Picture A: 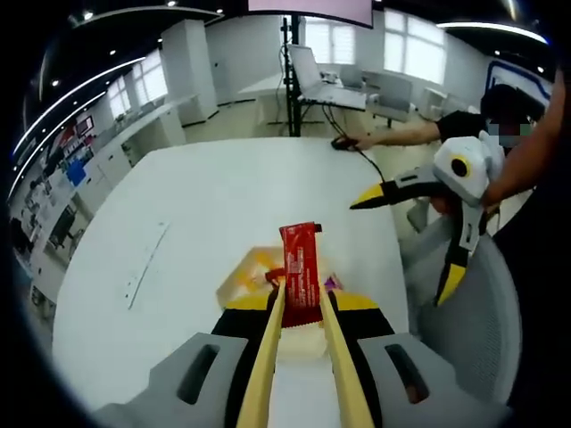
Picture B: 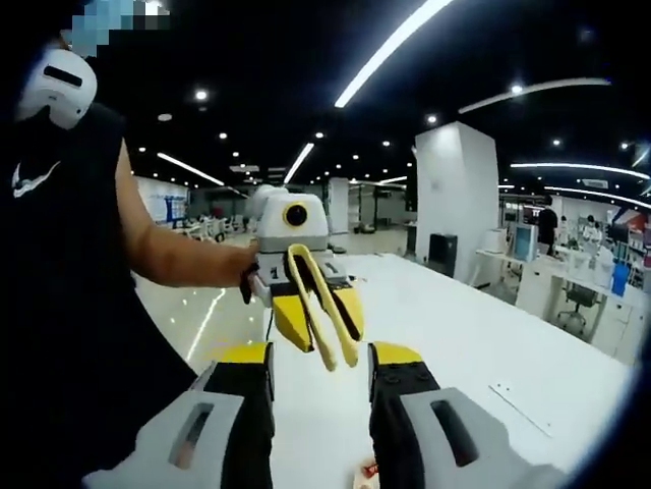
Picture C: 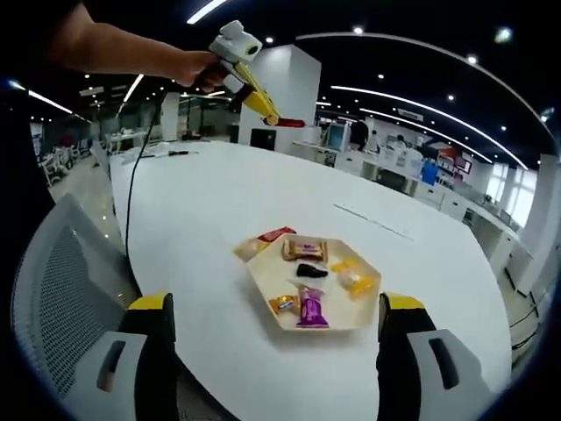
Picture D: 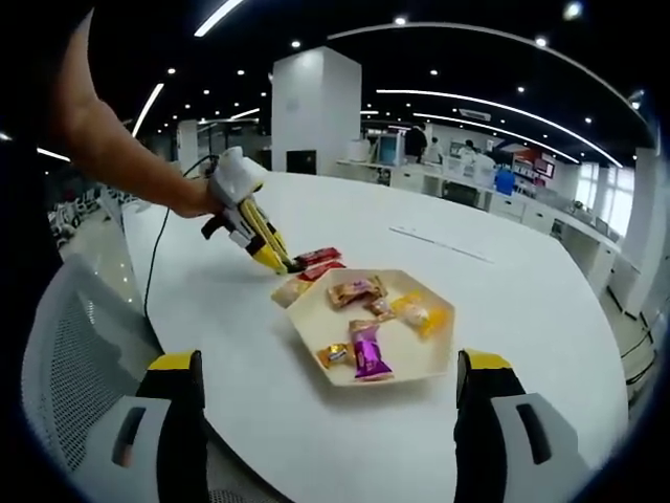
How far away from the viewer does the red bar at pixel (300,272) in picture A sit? The red bar at pixel (300,272) in picture A sits 14 cm from the camera.
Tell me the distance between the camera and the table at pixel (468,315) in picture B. Relative to the camera, the table at pixel (468,315) in picture B sits at a depth of 78 cm.
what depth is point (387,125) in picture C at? From where the picture was taken, point (387,125) in picture C is about 498 cm away.
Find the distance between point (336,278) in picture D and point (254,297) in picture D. Point (254,297) in picture D lies at a distance from point (336,278) in picture D of about 13 cm.
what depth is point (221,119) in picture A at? Point (221,119) in picture A sits 335 cm from the camera.
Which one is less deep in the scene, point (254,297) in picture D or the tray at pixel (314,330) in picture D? Comparing point (254,297) in picture D with the tray at pixel (314,330) in picture D, the nearer to the camera is the tray at pixel (314,330) in picture D.
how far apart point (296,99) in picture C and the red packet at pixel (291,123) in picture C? Point (296,99) in picture C and the red packet at pixel (291,123) in picture C sit about 306 cm from each other.
